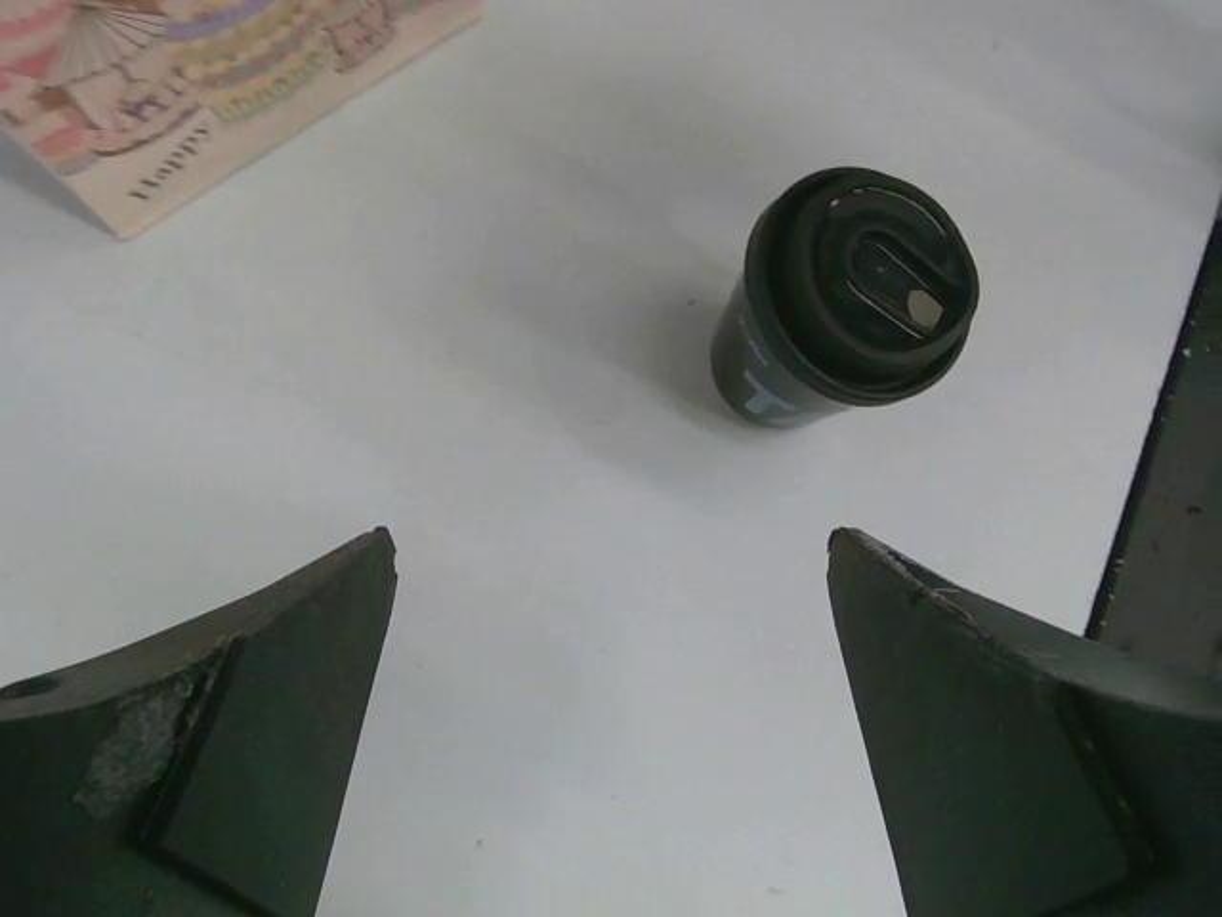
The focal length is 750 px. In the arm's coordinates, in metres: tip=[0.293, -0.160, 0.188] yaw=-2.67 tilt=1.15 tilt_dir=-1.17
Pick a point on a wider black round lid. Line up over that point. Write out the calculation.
Wider black round lid: at (881, 287)
Spot straight below the gripper: (550, 613)
Gap right in the picture ≈ 0.106 m
Gap up in the picture ≈ 0.105 m
Picture right, in the arm's axes = (cos(yaw), sin(yaw)) = (cos(-2.67), sin(-2.67)) = (-0.891, -0.454)
Picture up, in the arm's axes = (-sin(yaw), cos(yaw)) = (0.454, -0.891)
Move = gap right × picture right + gap up × picture up = 0.106 × (-0.891, -0.454) + 0.105 × (0.454, -0.891) = (-0.047, -0.142) m
Goal = tip + move = (0.293, -0.160) + (-0.047, -0.142) = (0.246, -0.302) m
Distance to move = √((-0.047)² + (-0.142)²) = 0.150 m
Lined up already (within 0.02 m)? 0.150 ≥ 0.02, so no
